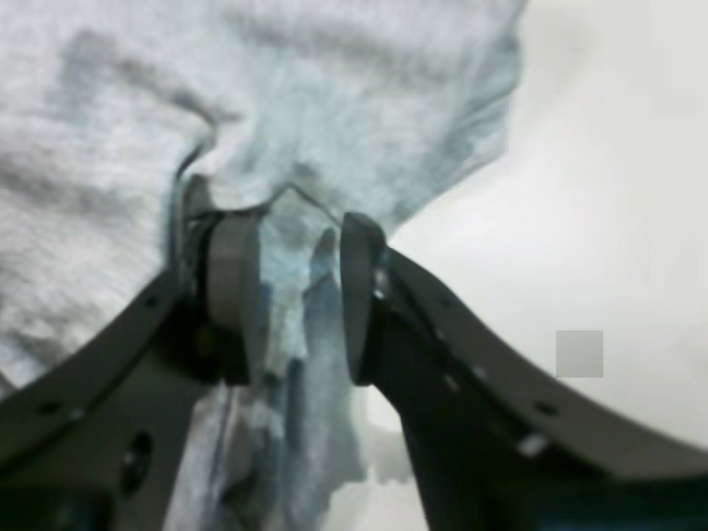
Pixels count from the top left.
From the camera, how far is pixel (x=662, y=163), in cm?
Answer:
Around 16.8 centimetres.
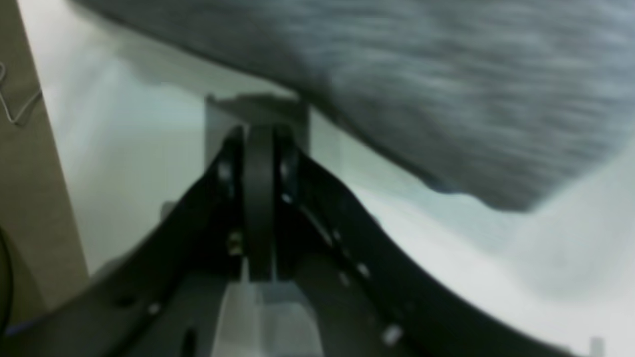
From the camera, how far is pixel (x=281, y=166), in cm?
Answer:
Around 8.9 centimetres.
